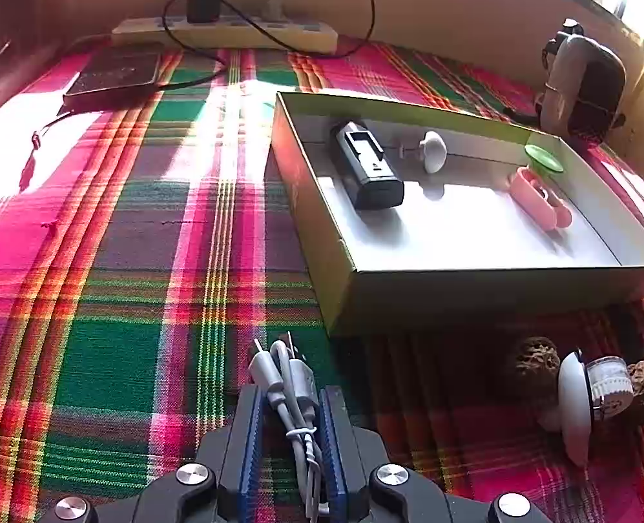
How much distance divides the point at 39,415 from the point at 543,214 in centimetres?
29.1

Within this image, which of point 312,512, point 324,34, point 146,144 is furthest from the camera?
point 324,34

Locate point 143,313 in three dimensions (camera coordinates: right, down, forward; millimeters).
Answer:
(-69, 19, 142)

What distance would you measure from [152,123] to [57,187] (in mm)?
85

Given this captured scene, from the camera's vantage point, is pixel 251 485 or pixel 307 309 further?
pixel 307 309

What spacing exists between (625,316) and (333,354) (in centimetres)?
20.1

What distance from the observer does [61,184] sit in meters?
0.187

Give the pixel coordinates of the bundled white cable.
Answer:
(289,394)

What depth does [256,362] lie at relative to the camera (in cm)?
12.7

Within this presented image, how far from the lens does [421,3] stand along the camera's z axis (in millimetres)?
494

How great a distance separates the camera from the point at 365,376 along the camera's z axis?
0.465 ft

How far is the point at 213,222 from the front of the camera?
0.185 m

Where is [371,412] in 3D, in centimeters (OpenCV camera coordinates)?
(1.8, 5.2, 13.2)

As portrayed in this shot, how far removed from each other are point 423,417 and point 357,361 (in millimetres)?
33

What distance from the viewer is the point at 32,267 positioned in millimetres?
145

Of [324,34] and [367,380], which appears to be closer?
[367,380]

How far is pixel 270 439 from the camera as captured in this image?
0.387 ft

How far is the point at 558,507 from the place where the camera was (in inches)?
4.44
